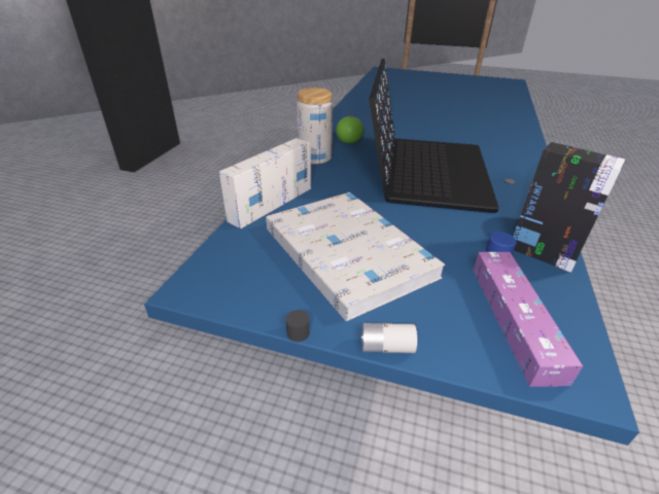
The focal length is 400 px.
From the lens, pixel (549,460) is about 0.993 m away.
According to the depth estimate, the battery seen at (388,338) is 0.461 m from the camera.
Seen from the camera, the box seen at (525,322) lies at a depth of 0.474 m.
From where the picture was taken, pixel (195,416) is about 1.071 m away.
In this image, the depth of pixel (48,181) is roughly 2.114 m.
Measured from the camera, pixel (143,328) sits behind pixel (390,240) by 0.690 m.
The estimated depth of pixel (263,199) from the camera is 0.702 m.
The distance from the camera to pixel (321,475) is 0.955 m.
